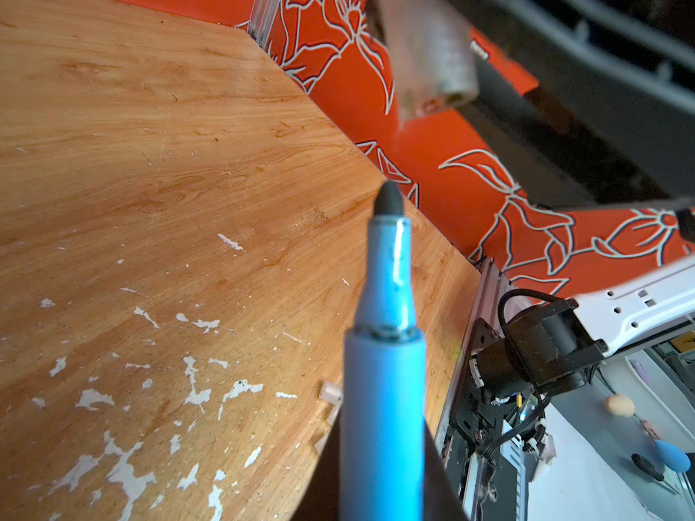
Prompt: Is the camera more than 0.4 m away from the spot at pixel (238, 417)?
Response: Nope

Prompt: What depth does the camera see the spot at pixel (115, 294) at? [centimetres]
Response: Maybe 24.5 cm.

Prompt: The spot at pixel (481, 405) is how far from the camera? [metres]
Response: Around 0.357 m.

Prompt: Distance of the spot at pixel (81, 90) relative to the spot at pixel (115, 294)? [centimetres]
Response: Around 24.0 cm, point to point.

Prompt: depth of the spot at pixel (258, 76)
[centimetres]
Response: 55.7 cm, roughly.

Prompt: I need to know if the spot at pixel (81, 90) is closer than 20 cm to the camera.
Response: Nope

